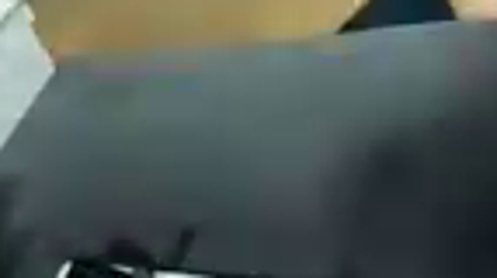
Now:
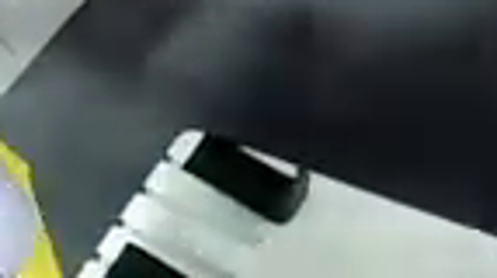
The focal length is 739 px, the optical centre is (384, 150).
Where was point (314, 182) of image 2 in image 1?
out of view
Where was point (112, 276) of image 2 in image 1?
out of view
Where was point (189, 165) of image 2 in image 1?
out of view
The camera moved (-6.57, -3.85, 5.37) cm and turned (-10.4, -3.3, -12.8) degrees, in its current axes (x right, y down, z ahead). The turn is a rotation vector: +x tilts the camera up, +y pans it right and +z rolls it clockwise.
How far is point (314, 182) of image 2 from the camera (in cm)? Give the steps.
In image 1: out of view, so can't triangulate
Estimated depth ≈ 32.0 cm
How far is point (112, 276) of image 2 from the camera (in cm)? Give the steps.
In image 1: out of view, so can't triangulate
Estimated depth ≈ 29.0 cm
